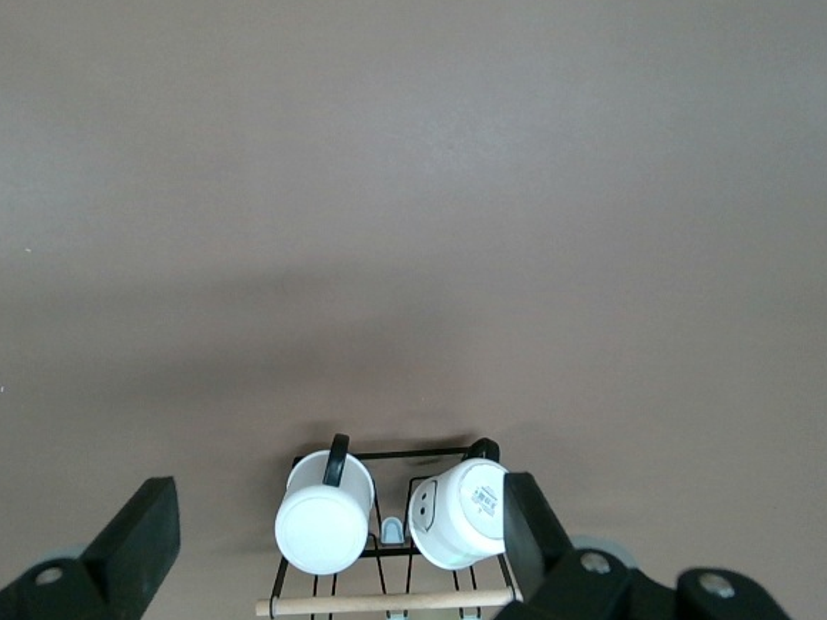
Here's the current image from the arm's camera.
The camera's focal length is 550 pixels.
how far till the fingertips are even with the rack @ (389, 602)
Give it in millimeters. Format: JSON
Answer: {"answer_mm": 297}
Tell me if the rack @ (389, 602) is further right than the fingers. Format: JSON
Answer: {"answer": true}
